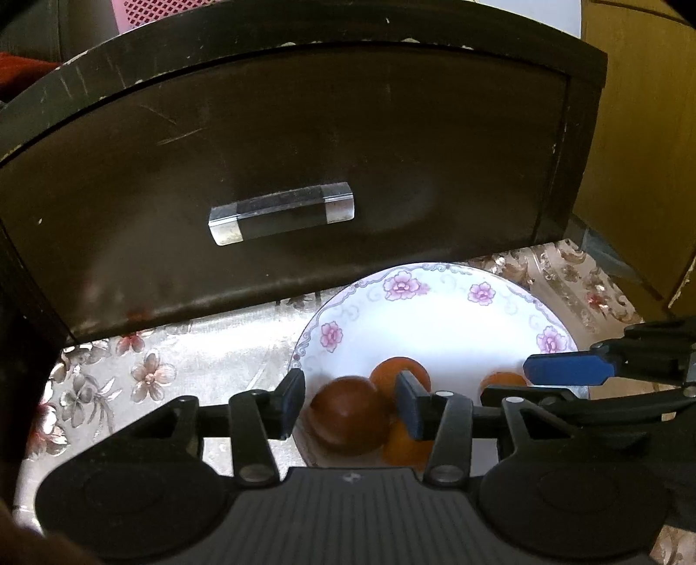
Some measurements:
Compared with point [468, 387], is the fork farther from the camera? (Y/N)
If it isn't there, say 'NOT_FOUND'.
NOT_FOUND
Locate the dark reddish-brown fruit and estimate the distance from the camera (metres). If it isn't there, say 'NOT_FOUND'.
[350, 415], 0.15 m
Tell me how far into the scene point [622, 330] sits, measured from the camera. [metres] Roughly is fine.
0.21 m
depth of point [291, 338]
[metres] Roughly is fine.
0.23 m
